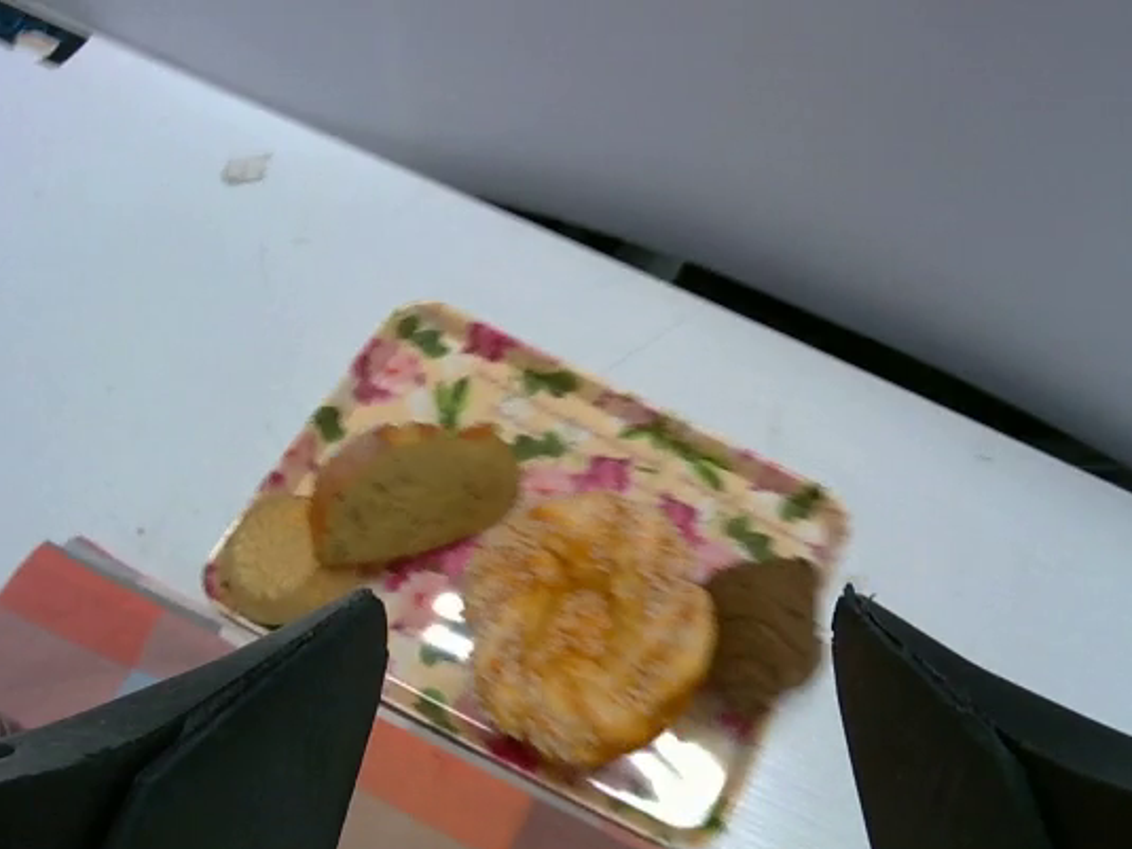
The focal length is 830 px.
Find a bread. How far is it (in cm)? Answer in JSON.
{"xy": [411, 488], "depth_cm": 42.2}
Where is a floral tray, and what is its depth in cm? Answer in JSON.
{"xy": [434, 365], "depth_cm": 49.5}
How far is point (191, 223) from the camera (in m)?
0.520
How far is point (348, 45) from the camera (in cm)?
49.5
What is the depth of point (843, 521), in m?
0.475
